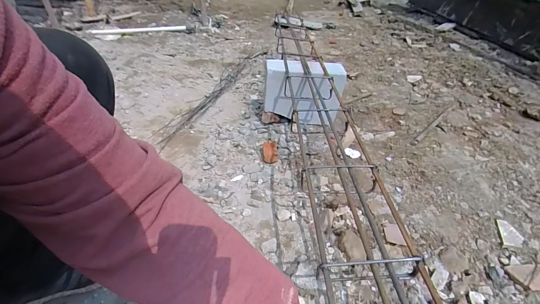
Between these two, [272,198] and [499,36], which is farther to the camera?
[499,36]

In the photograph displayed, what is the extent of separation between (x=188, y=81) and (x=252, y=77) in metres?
0.310

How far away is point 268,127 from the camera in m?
0.984

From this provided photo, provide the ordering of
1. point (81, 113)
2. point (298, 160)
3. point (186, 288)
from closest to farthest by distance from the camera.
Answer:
point (81, 113) → point (186, 288) → point (298, 160)

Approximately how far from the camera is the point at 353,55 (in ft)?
5.705

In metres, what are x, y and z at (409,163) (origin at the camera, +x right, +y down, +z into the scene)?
(0.421, 0.034, 0.831)

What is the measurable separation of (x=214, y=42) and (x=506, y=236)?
1881 millimetres

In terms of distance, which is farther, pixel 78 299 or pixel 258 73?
pixel 258 73

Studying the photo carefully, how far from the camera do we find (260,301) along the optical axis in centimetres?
24.9

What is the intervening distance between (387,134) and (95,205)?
3.130ft

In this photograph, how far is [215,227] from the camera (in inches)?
10.02

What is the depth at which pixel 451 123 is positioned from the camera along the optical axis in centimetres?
102.5

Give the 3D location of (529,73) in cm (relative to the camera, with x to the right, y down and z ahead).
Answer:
(156.1, -47.1, 165.2)

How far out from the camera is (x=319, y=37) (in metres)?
2.253

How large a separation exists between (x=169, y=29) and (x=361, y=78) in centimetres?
148.6

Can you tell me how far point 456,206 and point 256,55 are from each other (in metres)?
1.315

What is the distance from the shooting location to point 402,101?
1.185 meters

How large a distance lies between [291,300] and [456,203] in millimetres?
621

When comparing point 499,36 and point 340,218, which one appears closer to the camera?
point 340,218

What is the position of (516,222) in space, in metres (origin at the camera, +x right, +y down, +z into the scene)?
(0.592, 0.171, 0.661)

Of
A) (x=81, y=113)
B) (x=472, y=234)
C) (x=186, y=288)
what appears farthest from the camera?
(x=472, y=234)

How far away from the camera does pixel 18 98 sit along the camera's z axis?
155 millimetres

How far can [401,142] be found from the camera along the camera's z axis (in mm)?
930
